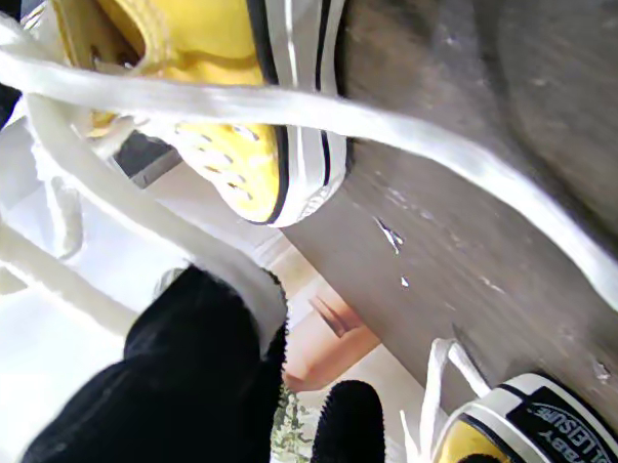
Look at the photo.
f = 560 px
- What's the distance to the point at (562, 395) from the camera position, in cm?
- 18.7 cm
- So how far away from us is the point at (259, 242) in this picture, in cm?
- 66.5 cm
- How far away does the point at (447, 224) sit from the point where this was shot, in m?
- 0.199 m
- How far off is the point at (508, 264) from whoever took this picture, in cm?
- 17.3 cm
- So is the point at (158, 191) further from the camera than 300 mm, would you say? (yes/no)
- Yes
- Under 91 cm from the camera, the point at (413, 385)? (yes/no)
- Yes
